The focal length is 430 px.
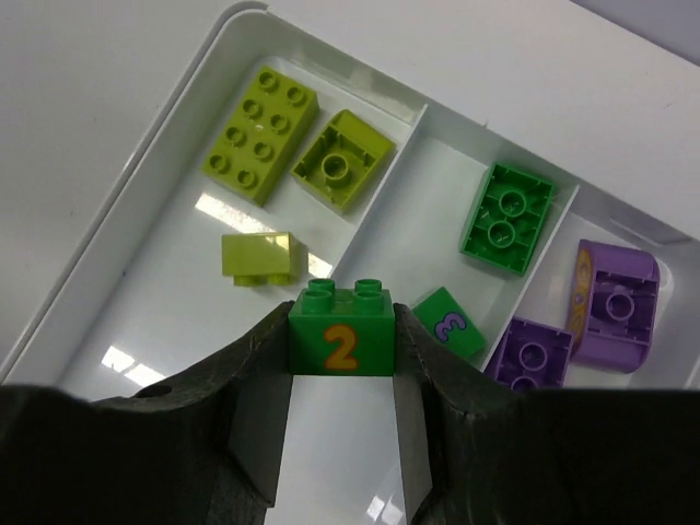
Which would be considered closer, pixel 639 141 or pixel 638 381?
pixel 638 381

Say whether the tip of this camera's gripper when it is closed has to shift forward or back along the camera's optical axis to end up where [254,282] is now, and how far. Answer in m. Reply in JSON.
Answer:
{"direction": "forward", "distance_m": 0.056}

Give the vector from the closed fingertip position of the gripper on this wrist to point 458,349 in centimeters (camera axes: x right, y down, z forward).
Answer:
(5.0, 2.1, 4.1)

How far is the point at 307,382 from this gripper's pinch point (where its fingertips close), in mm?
87

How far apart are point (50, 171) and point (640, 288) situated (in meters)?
0.315

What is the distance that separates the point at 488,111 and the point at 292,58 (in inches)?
4.39

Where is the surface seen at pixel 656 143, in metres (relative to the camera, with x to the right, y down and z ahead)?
(0.165, -0.064, 0.235)

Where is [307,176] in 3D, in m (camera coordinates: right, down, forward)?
(-0.026, -0.043, 0.219)

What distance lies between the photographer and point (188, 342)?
224 millimetres

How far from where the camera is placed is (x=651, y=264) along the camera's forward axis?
0.204 metres

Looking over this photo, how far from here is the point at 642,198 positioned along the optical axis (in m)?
0.232

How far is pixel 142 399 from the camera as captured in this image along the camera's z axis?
0.069 metres

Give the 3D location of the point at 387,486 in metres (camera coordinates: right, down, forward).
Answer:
(0.015, 0.114, 0.215)

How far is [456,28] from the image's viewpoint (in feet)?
0.799

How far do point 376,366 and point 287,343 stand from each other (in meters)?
0.028

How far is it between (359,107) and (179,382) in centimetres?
19.0

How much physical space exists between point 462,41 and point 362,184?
4.28 inches

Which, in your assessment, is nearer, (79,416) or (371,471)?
(79,416)

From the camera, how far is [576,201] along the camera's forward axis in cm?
21.2

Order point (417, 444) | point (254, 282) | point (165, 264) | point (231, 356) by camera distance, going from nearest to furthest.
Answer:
1. point (417, 444)
2. point (231, 356)
3. point (254, 282)
4. point (165, 264)

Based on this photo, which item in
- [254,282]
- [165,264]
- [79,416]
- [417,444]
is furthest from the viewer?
[165,264]

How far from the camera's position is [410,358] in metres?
0.096

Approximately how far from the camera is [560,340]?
0.199 metres

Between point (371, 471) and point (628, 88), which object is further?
point (628, 88)

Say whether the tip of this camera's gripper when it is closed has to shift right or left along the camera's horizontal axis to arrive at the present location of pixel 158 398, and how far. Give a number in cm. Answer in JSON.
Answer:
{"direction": "left", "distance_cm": 2.7}

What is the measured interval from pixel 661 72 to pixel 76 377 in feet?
1.184

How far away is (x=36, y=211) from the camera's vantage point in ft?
0.776
